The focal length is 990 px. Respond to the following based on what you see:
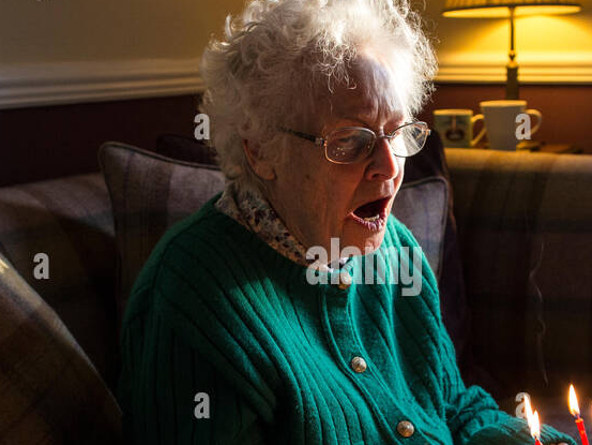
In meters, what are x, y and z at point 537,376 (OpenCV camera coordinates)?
(0.51, 0.32, 2.02)

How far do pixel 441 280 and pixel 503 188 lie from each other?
0.35m

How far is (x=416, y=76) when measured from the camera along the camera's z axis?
1.41m

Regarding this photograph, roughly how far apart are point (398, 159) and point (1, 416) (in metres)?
0.59

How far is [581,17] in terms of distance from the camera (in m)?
2.88

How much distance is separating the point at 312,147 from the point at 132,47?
51.2 inches

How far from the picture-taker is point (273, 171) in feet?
4.18

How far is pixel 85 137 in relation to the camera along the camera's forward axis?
7.59 ft

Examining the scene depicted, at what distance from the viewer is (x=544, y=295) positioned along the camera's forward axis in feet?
6.57

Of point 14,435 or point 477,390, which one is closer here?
point 14,435

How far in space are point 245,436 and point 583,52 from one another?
2130 mm

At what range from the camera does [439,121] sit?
2.67 m

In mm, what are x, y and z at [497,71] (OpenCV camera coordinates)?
(616, -458, 3042)

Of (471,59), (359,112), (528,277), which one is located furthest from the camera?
(471,59)

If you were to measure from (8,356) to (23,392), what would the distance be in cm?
4

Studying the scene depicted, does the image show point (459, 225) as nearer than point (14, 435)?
No

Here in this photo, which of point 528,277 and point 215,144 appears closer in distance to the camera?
point 215,144

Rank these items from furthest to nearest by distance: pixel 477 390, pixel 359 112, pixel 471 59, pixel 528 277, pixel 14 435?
pixel 471 59, pixel 528 277, pixel 477 390, pixel 359 112, pixel 14 435

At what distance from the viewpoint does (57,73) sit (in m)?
2.20

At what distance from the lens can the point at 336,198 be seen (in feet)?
4.12

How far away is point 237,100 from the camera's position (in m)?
1.31

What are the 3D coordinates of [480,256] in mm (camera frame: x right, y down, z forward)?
(391, 73, 2080)

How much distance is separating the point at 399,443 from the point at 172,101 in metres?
1.55
